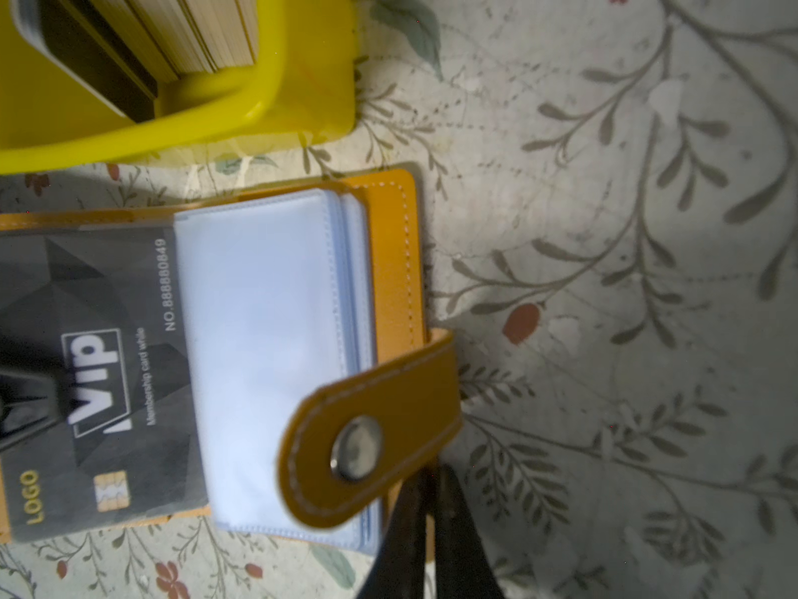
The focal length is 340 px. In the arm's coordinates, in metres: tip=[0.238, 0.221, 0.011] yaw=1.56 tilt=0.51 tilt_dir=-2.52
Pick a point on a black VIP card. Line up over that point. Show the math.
Black VIP card: at (101, 338)
Where the gripper would land: (433, 477)
Error right in the picture ≈ -0.097 m
Error up in the picture ≈ 0.037 m
Picture right, in the arm's axes = (cos(yaw), sin(yaw)) = (cos(1.56), sin(1.56)) = (0.011, 1.000)
Picture up, in the arm's axes = (-sin(yaw), cos(yaw)) = (-1.000, 0.011)
Move = error right · picture right + error up · picture up = -0.097 · (0.011, 1.000) + 0.037 · (-1.000, 0.011) = (-0.038, -0.097) m
New position = tip + move = (0.238, 0.221) + (-0.038, -0.097) = (0.200, 0.124) m
Distance to move = √((-0.038)² + (-0.097)²) = 0.104 m
Lined up before the move (within 0.02 m)? 0.104 ≥ 0.02, so no
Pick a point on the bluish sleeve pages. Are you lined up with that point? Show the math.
Bluish sleeve pages: at (261, 338)
Where the gripper would land: (433, 477)
Error right in the picture ≈ -0.047 m
Error up in the picture ≈ 0.037 m
Picture right, in the arm's axes = (cos(yaw), sin(yaw)) = (cos(1.56), sin(1.56)) = (0.011, 1.000)
Picture up, in the arm's axes = (-sin(yaw), cos(yaw)) = (-1.000, 0.011)
Move = error right · picture right + error up · picture up = -0.047 · (0.011, 1.000) + 0.037 · (-1.000, 0.011) = (-0.038, -0.047) m
New position = tip + move = (0.238, 0.221) + (-0.038, -0.047) = (0.200, 0.174) m
Distance to move = √((-0.038)² + (-0.047)²) = 0.060 m
Lined up (within 0.02 m)? 0.060 ≥ 0.02, so no
